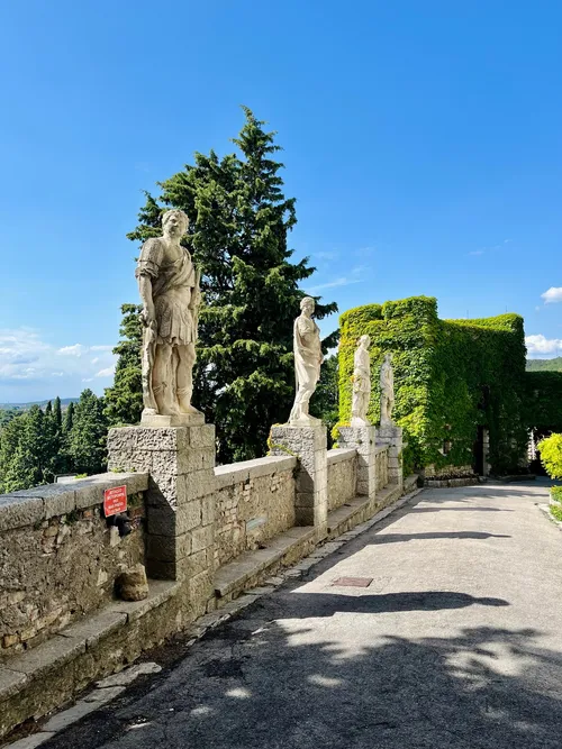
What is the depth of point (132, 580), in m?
4.312
